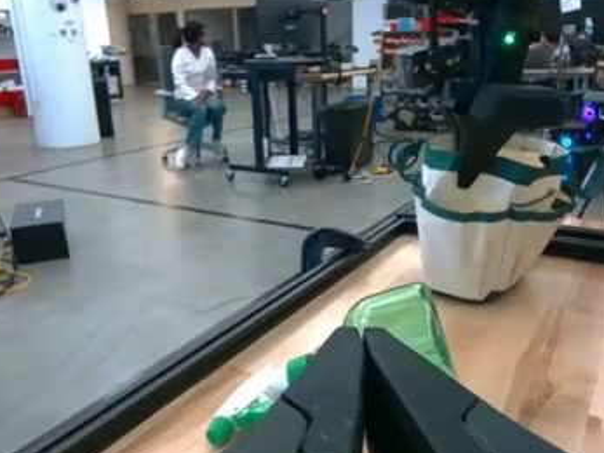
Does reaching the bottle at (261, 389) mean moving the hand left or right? left
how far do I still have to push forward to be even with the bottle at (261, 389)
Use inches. 9.8
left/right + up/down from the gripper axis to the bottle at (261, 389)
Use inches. left 1.8 and down 6.9
